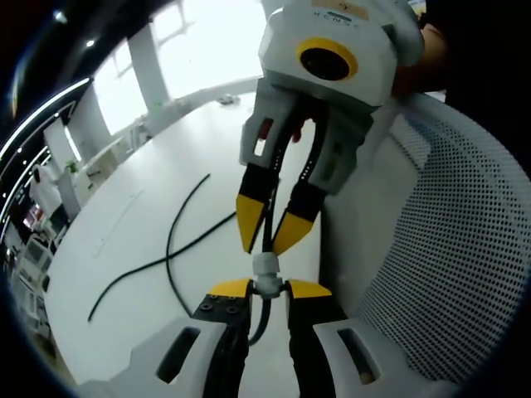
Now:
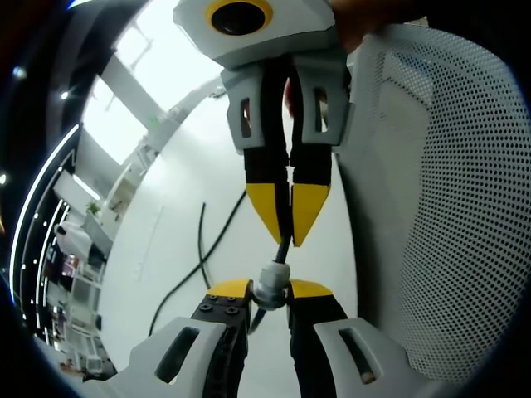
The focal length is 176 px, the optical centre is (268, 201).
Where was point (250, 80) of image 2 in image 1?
[282, 104]
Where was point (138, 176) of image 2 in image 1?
[123, 153]
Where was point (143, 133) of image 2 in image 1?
[142, 113]
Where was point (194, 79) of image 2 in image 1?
[209, 79]
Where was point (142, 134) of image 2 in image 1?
[141, 113]
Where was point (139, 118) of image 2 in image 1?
[145, 97]
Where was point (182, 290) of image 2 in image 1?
[140, 279]
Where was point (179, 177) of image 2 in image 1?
[165, 169]
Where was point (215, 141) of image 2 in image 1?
[210, 146]
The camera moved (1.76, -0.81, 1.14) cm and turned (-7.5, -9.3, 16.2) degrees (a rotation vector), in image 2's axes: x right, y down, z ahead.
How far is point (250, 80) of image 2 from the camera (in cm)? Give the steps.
Match in image 1: (282, 104)
Lens distortion: too large to triangulate
Depth ≈ 9.3 cm
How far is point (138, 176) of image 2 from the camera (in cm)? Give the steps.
Match in image 1: (123, 153)
Lens distortion: too large to triangulate
Depth ≈ 237.4 cm
